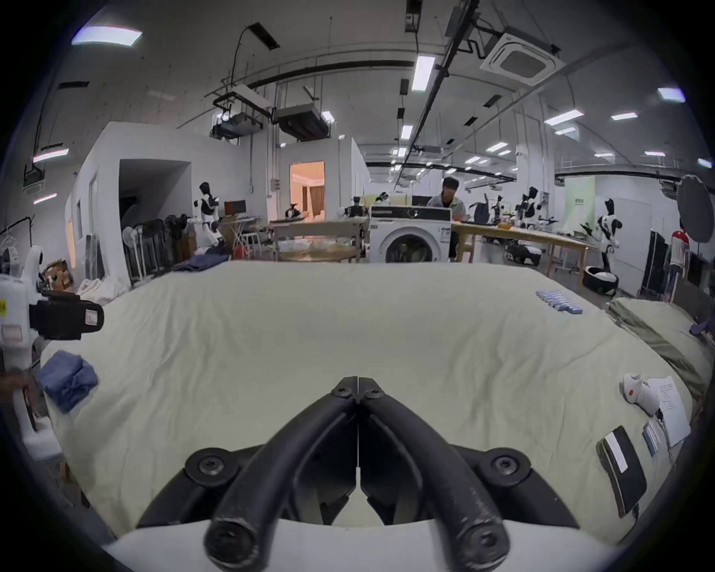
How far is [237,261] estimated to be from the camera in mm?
1065

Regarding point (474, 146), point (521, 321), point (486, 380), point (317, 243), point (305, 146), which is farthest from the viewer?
point (474, 146)

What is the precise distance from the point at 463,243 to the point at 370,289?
1172mm

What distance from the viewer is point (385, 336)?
0.432 metres

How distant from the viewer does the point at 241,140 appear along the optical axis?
4.762 metres

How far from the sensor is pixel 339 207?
610.2 centimetres

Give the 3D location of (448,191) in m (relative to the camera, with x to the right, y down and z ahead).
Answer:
(1.075, -1.118, 2.188)

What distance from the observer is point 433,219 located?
1.375m

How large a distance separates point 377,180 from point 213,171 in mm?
6033

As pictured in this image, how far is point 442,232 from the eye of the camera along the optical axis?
1397 mm

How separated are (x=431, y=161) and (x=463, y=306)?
897.3cm

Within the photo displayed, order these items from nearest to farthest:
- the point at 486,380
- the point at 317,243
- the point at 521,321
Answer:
1. the point at 486,380
2. the point at 521,321
3. the point at 317,243

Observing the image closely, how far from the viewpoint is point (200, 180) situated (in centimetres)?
370.7

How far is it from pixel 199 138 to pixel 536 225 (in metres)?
7.601

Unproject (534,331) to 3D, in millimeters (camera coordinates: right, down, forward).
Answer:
(437, 111, 398)

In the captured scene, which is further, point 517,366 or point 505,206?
point 505,206

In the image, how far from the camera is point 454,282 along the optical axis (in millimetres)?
723

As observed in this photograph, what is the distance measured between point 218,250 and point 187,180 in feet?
7.639

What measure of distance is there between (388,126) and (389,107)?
37.20 inches

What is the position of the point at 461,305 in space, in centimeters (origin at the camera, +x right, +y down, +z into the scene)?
(29.2, 5.5, 54.8)

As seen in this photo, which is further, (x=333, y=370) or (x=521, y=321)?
(x=521, y=321)

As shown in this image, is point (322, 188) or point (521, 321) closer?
point (521, 321)

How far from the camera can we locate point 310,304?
0.578 m
